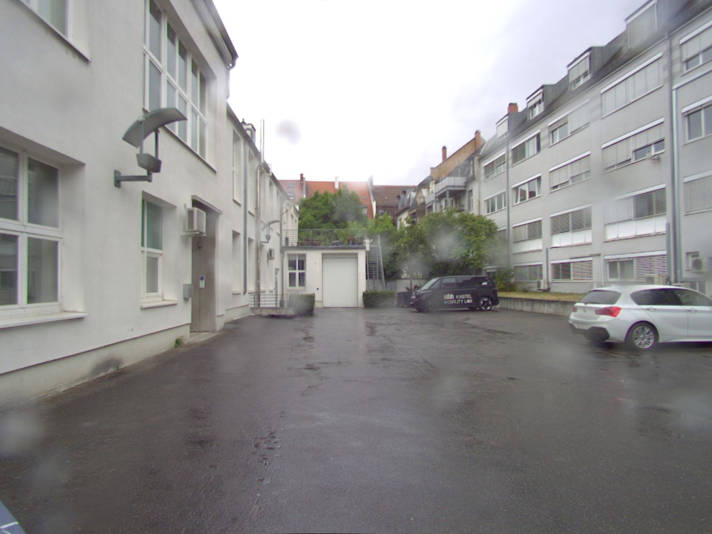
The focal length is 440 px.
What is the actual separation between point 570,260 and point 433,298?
35.3ft

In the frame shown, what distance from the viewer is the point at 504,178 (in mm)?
37567

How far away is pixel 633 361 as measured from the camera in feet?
33.5

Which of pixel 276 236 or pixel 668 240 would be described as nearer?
pixel 668 240

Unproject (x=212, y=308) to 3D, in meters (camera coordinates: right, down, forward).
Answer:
(-4.22, 1.18, 12.81)

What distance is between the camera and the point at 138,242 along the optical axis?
7775 millimetres

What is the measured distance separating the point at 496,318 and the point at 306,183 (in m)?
62.7

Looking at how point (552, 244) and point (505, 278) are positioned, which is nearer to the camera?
point (552, 244)

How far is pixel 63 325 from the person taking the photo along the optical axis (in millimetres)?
5676

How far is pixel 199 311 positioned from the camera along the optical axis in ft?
41.7

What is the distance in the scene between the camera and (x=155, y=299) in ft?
30.9

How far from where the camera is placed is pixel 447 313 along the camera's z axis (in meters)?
23.8

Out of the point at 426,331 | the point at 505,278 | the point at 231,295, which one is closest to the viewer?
the point at 426,331

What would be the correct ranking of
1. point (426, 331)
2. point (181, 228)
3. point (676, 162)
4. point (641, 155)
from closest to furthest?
point (181, 228)
point (426, 331)
point (676, 162)
point (641, 155)

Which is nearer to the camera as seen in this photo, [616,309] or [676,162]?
[616,309]

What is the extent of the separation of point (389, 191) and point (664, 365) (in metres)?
70.7

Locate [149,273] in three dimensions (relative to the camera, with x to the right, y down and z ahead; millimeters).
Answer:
(-4593, 150, 9579)

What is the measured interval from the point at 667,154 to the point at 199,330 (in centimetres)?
2215

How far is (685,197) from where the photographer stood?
818 inches

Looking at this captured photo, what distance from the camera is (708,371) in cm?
1029

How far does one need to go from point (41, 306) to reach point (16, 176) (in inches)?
77.0

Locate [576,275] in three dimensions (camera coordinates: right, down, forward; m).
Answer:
(13.55, 0.49, 28.49)

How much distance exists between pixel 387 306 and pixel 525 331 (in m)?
13.5
